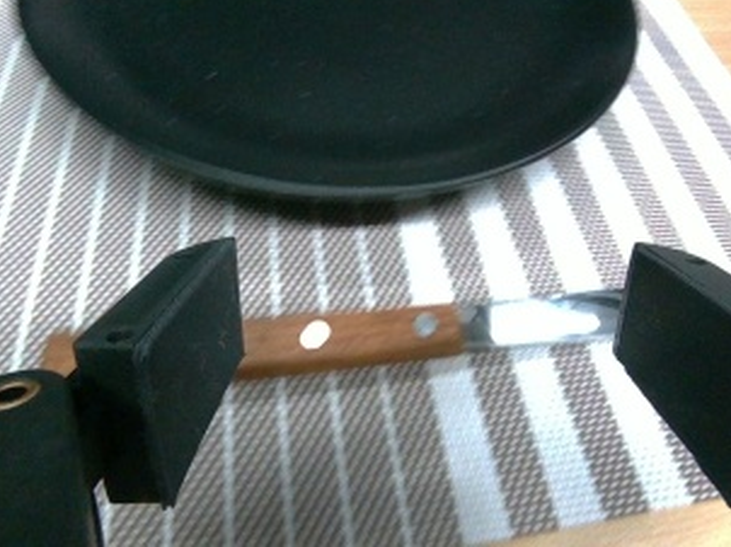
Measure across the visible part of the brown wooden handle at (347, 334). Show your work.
Physical size ~ 1.2 cm
Edge pixels: (345, 316), (351, 367)
Apparent size = sqrt((351 - 345)**2 + (367 - 316)**2) = 51 px
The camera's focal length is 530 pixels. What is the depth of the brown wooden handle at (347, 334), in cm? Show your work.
Distance from the camera = focal length * physical size / apparent size = 530 * 1.2 / 51 = 12.5 cm
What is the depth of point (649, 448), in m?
0.13
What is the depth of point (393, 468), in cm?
12.4
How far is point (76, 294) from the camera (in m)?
0.14
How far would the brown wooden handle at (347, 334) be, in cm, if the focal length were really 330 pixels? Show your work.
Distance from the camera = focal length * physical size / apparent size = 330 * 1.2 / 51 = 7.8 cm
